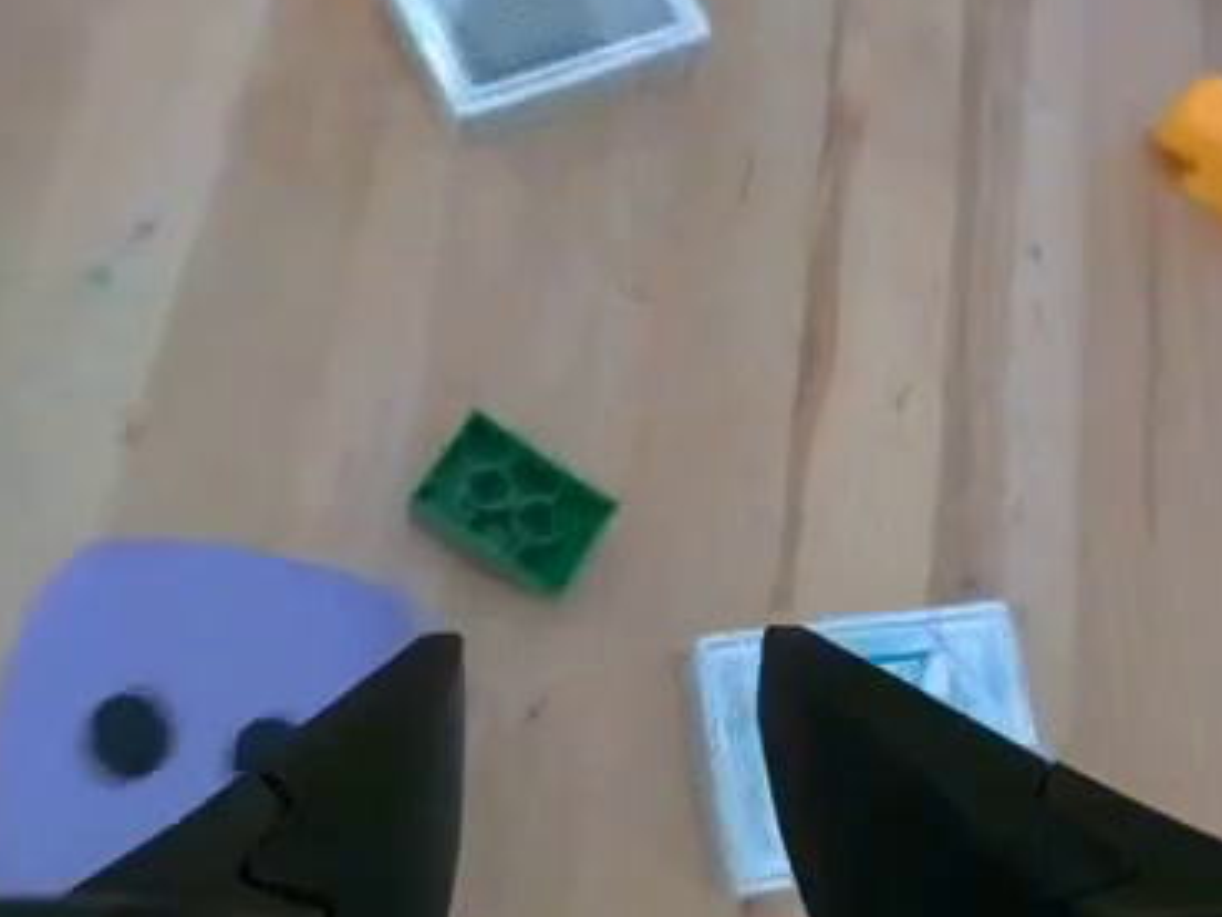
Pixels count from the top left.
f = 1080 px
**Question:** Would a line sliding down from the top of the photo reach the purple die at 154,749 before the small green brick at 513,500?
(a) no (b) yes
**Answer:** (a)

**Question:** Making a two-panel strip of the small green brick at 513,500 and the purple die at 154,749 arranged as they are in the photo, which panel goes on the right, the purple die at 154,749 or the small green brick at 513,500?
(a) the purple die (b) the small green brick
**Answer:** (b)

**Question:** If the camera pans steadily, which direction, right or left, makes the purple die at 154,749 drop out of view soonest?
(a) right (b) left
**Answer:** (a)

